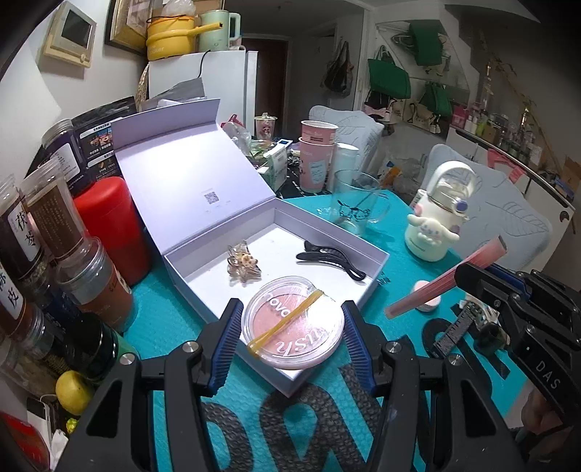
**Question:** Given the white character bottle seen at (439, 218) and the red canister seen at (109, 225), return the one farther from the camera.
**Answer:** The white character bottle

**Question:** Given the teal mat seen at (174, 327) and the spot at (345, 281), return the one farther from the camera.
**Answer:** The spot at (345, 281)

**Question:** Given the round pink blush compact seen at (287, 327) and the gold flower hair clip seen at (244, 263), return the one farther from the camera.
**Answer:** The gold flower hair clip

**Question:** Given the black hair clip seen at (330, 260) and the spot at (222, 351), return the one farther from the camera.
**Answer:** The black hair clip seen at (330, 260)

**Question:** Given the spot at (351, 378) and the open white box seen at (203, 280), return the one farther from the camera.
**Answer:** The open white box seen at (203, 280)

